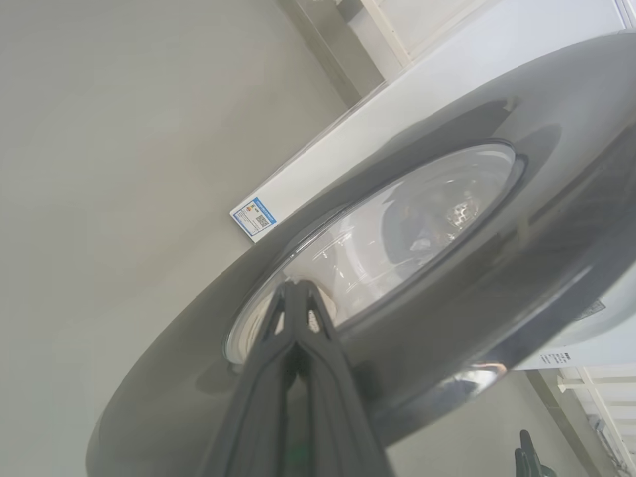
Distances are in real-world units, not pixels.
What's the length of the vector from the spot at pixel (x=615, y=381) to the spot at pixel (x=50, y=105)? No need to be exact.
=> ~217 centimetres
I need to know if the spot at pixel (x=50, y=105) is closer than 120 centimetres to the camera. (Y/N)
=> Y
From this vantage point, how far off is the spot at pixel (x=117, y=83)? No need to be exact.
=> ~69 centimetres
